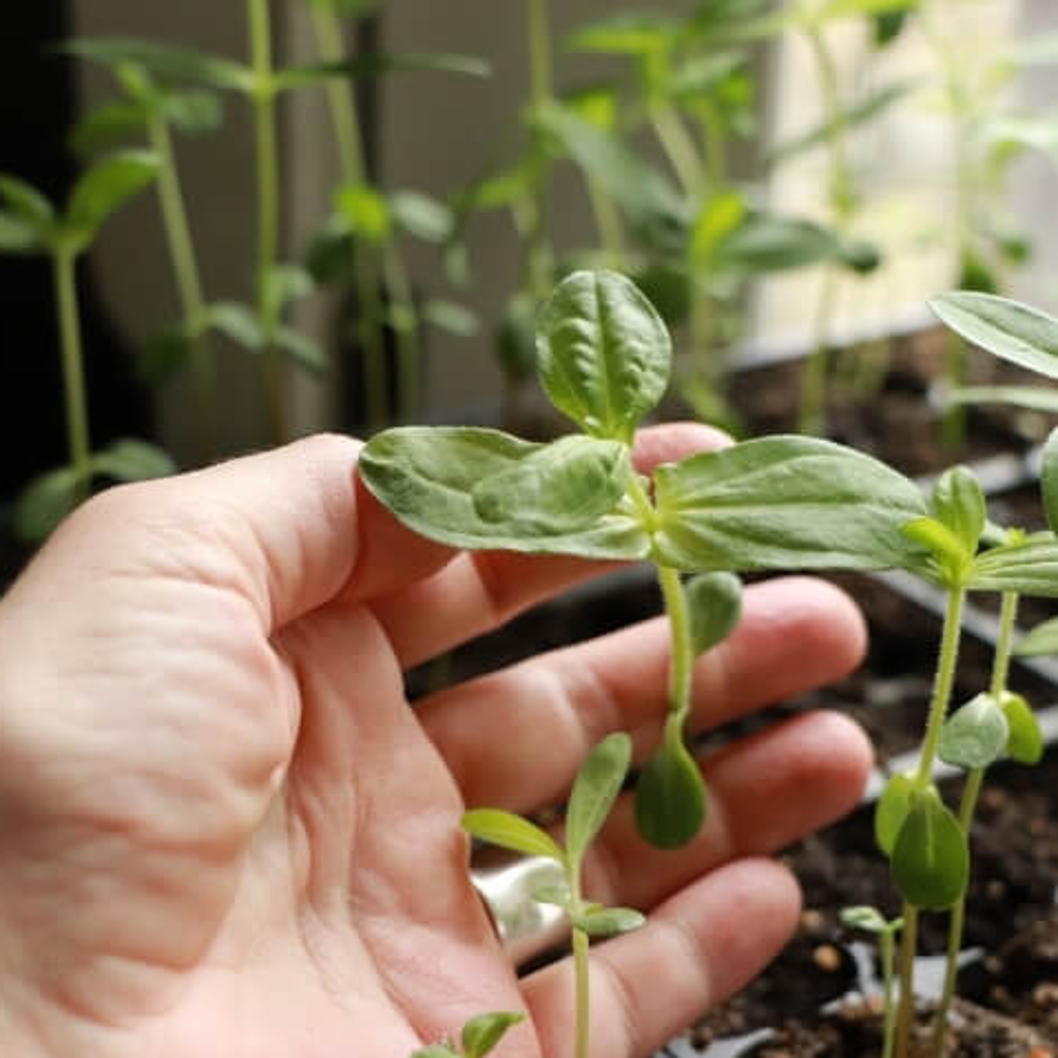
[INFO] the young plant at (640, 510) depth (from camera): 38.9 centimetres
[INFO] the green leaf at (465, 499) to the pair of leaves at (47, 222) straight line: 18.0 centimetres
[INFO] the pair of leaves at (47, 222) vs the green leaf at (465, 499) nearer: the green leaf
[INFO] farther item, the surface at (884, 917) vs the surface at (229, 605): the surface at (884, 917)
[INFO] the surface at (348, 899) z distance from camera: 43.2 centimetres
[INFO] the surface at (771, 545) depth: 37.6 centimetres
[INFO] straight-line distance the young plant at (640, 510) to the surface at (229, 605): 6.4 centimetres
